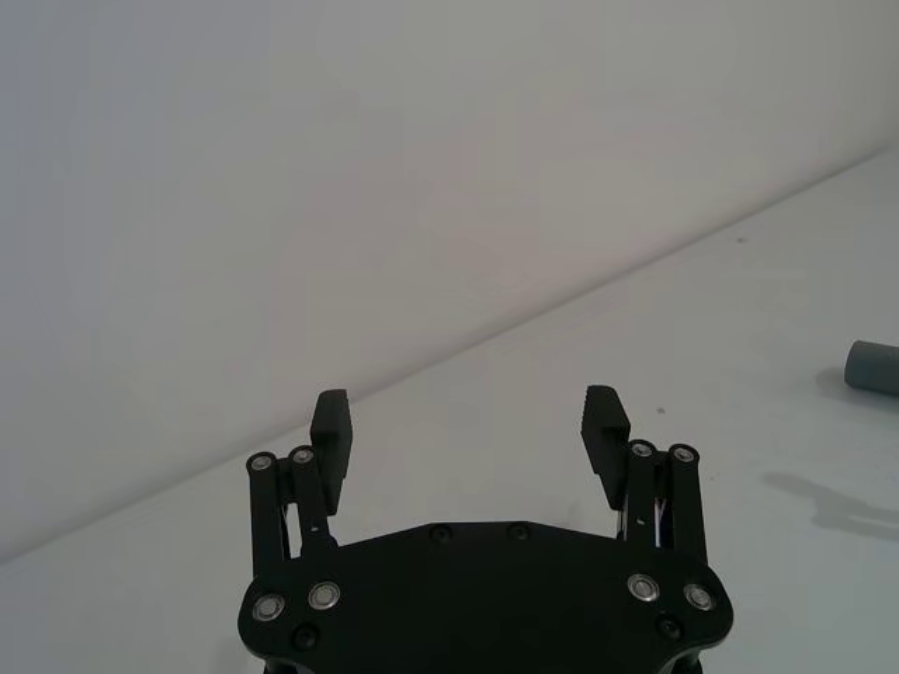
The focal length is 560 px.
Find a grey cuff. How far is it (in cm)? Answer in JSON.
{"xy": [873, 368], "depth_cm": 33.4}
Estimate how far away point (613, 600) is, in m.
0.100
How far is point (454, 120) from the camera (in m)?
0.429
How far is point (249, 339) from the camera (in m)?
0.418
